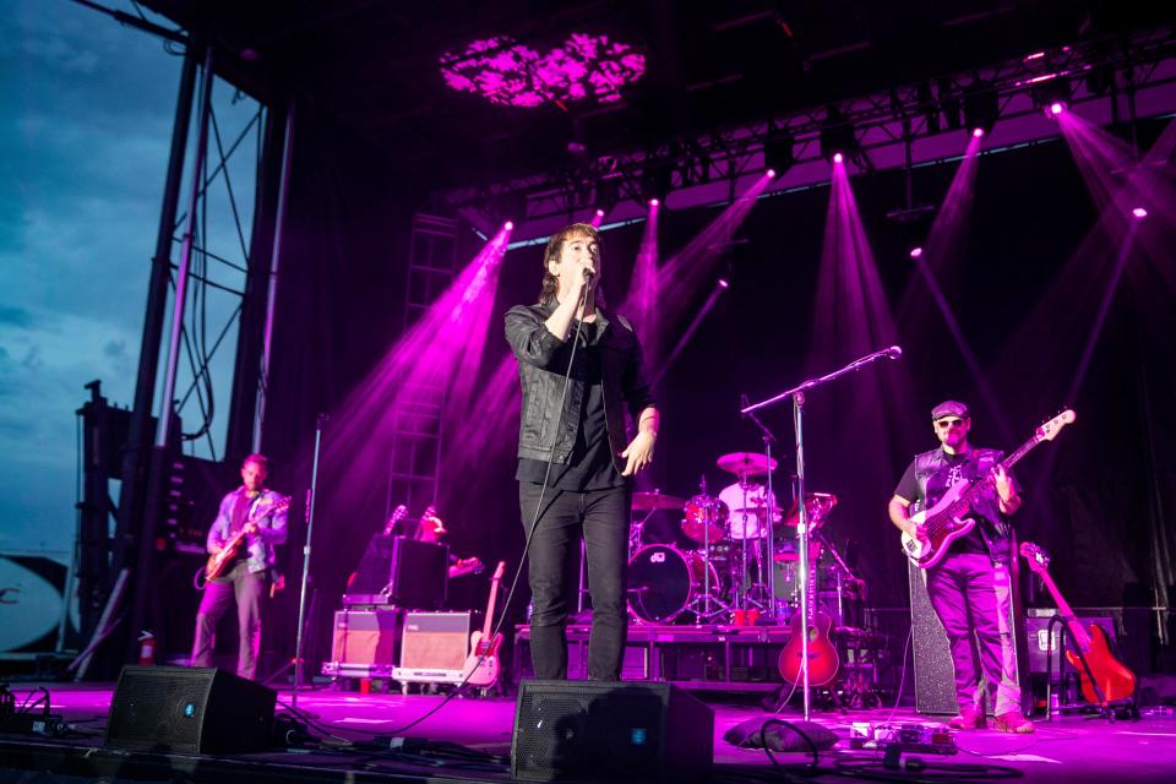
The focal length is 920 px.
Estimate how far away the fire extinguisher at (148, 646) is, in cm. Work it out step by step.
Opposite edges: (147, 631), (147, 666)
Physical size ≈ 29.7 cm
Apparent size = 666 - 631 = 35 px
Depth = focal length × physical size / apparent size = 920 × 29.7 / 35 = 780.7 cm
